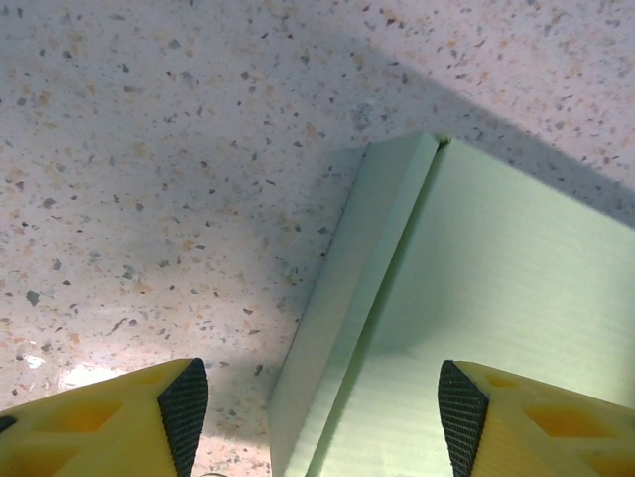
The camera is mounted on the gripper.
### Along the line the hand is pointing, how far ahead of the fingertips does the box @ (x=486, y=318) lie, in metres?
Approximately 0.018 metres.

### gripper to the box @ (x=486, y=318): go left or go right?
Right.

